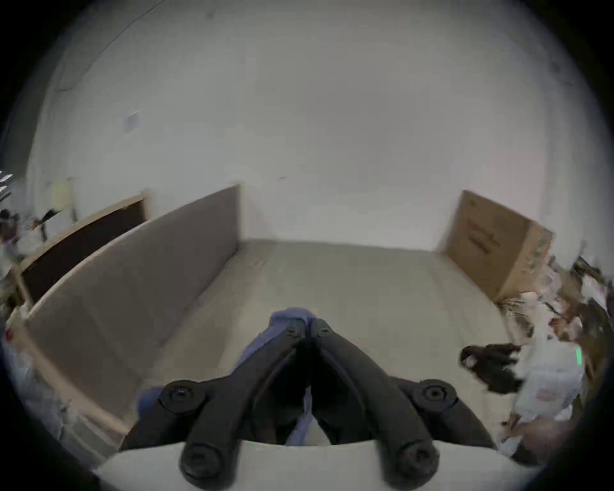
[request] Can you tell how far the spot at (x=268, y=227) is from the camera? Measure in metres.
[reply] 1.15 m.
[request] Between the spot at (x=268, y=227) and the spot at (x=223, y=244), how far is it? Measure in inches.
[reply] Roughly 13 in.
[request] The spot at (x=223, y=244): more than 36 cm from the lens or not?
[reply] yes
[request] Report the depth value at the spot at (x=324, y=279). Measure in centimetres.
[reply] 84 cm from the camera.
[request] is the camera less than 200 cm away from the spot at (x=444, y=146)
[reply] yes
